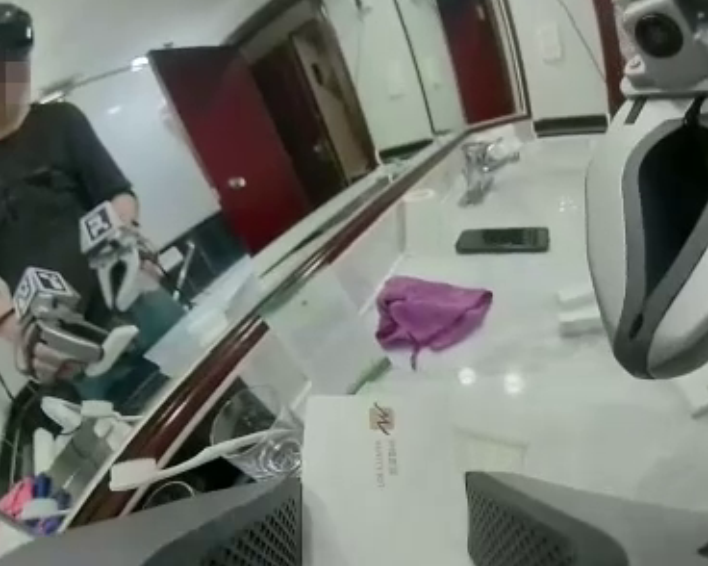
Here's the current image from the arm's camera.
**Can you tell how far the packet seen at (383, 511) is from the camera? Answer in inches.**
Roughly 3.5 in.

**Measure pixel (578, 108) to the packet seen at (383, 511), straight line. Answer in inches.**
Roughly 63.1 in.

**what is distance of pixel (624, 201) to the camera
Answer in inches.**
Roughly 3.3 in.

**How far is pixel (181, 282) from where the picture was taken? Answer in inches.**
Roughly 87.8 in.

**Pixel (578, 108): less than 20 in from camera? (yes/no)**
No.

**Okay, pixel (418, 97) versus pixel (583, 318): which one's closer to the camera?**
Pixel (583, 318).

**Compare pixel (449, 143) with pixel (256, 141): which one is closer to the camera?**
Pixel (449, 143).

